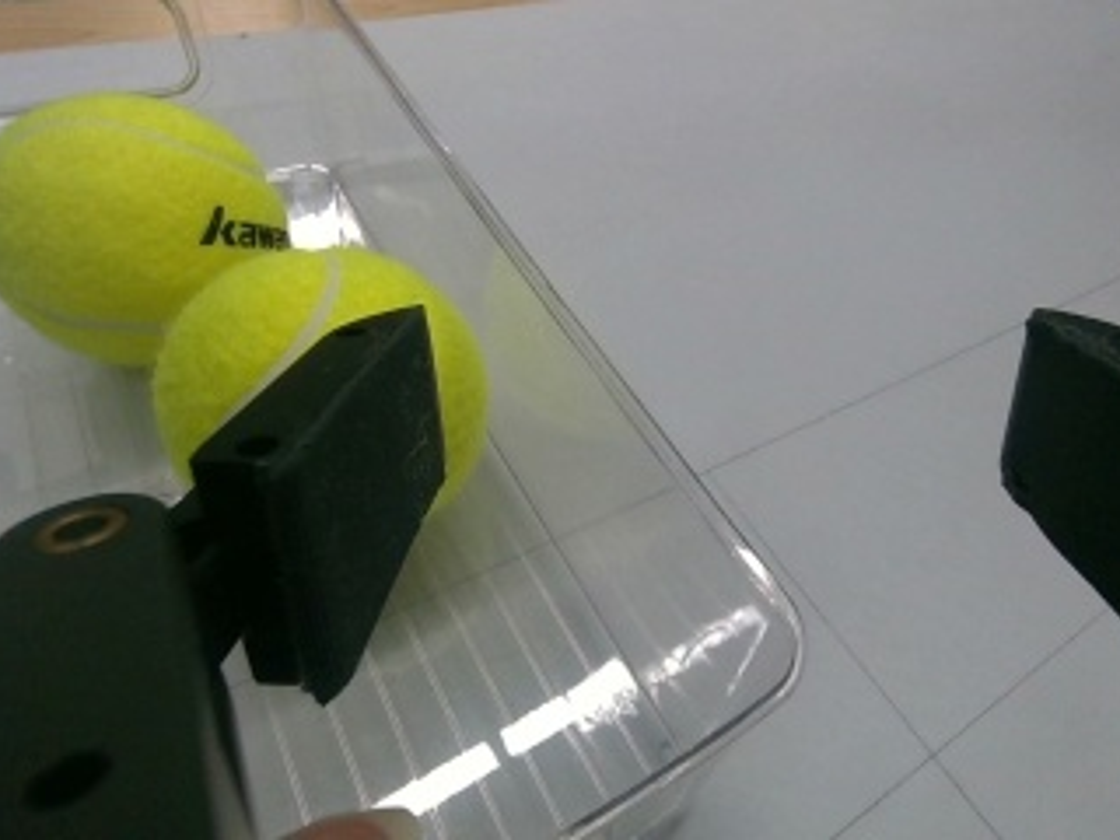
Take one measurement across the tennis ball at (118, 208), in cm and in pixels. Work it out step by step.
Real size ≈ 6.1 cm
Endpoints: (7, 303), (215, 127)
Apparent size = √((215 − 7)² + (303 − 127)²) = 272 px
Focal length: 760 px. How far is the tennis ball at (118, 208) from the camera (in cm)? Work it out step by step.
Distance = focal length × real size / apparent size = 760 × 6.1 / 272 = 17.0 cm
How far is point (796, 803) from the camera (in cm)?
16.4
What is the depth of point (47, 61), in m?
0.303
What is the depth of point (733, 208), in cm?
30.7
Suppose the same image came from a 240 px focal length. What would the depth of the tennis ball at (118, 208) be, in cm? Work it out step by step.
Distance = focal length × real size / apparent size = 240 × 6.1 / 272 = 5.4 cm
